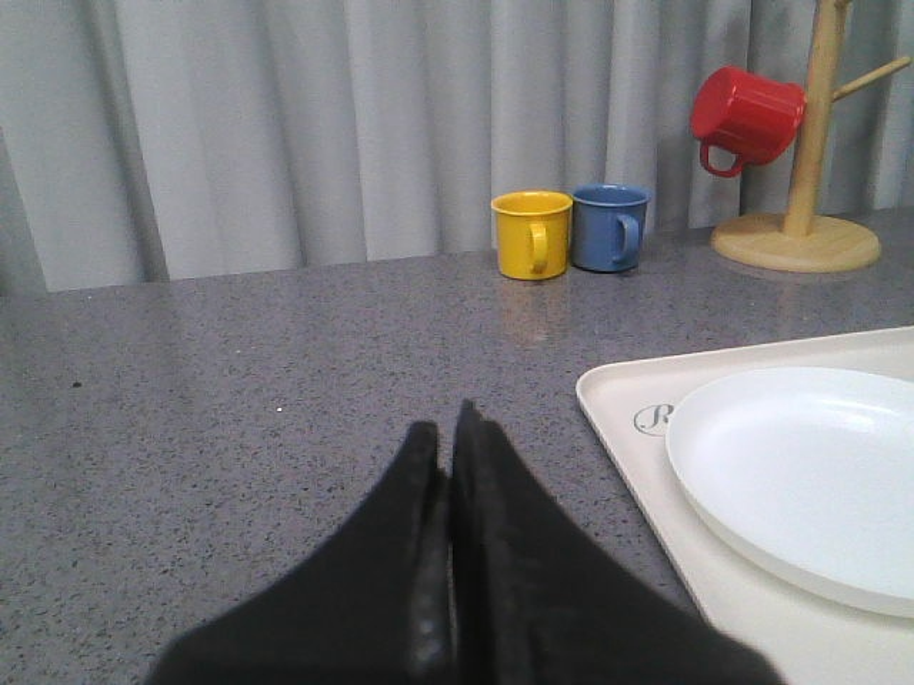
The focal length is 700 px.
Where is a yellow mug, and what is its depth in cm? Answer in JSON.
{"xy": [531, 217], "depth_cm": 62.6}
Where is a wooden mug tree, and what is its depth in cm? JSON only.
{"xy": [804, 241], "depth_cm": 68.1}
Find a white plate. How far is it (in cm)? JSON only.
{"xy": [791, 457], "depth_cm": 39.0}
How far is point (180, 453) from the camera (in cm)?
43.1
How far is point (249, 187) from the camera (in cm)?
68.2
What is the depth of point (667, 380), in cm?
47.4
